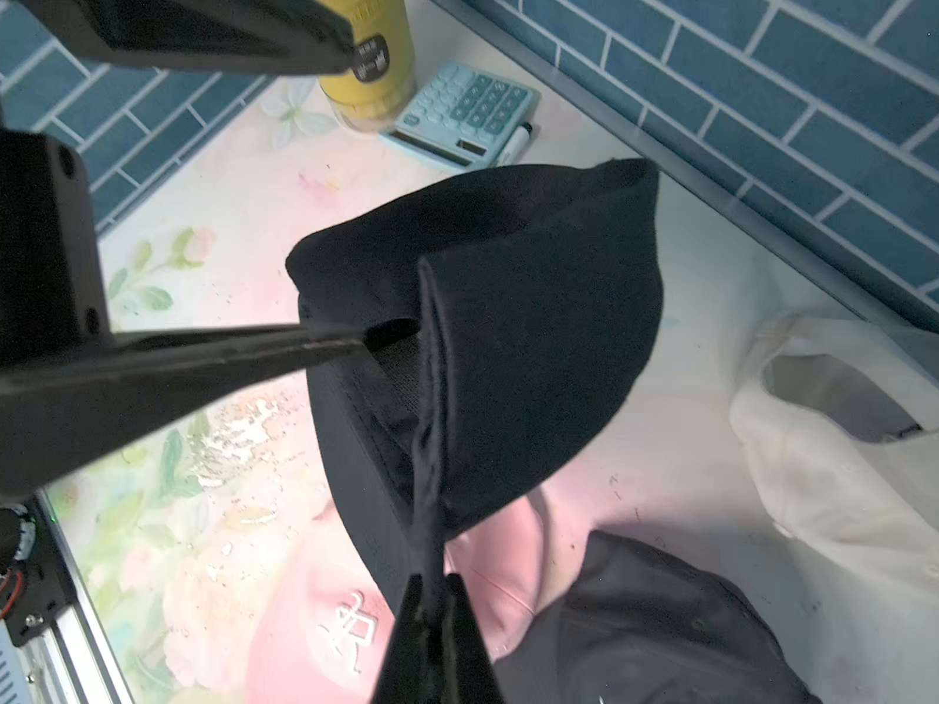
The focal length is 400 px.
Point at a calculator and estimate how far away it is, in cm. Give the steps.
Location: (455, 125)
Edge pixels: (427, 161), (490, 74)
Apparent span = sqrt((490 - 427)^2 + (161 - 74)^2) = 107 px
Physical span ≈ 12.2 cm
Depth = focal length * physical span / apparent span = 400 * 12.2 / 107 = 45.6 cm
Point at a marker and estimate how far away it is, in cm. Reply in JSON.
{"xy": [522, 133], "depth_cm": 42.2}
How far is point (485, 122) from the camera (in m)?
0.43
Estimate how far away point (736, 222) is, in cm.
38.5
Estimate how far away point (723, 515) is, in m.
0.33
